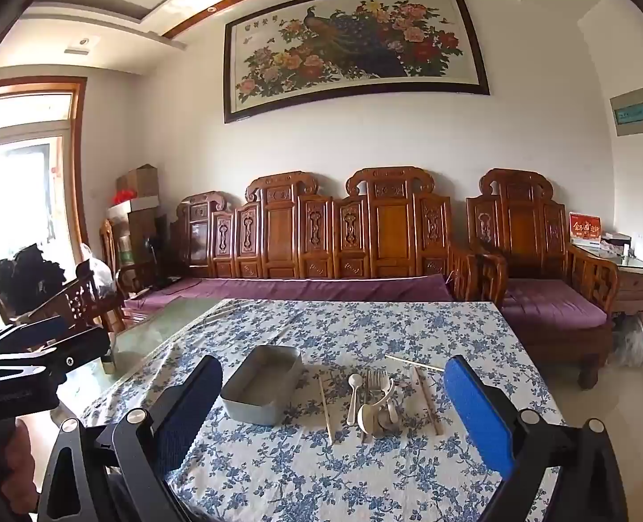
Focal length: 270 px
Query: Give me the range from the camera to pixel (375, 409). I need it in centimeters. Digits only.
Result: 43.3
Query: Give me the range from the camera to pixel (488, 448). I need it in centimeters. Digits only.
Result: 6.4
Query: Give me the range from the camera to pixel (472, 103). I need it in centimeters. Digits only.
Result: 128.4
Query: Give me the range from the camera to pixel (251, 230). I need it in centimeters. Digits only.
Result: 181.6
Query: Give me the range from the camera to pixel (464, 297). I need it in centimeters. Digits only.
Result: 102.1
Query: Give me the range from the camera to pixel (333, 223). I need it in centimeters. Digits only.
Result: 163.9
